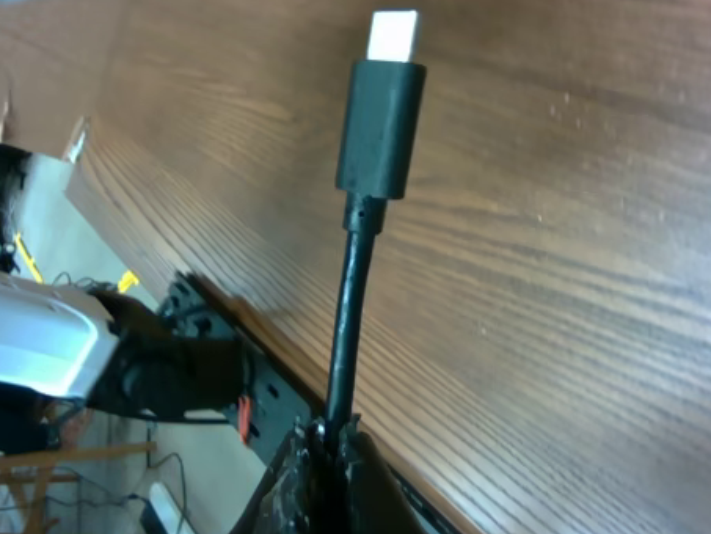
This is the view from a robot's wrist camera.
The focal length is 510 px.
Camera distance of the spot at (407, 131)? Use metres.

0.084

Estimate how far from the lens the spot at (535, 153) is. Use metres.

0.343

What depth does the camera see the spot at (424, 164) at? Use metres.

0.397

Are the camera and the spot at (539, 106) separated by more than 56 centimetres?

nope

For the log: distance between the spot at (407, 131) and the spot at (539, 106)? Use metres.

0.299

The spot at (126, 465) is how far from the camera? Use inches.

89.3

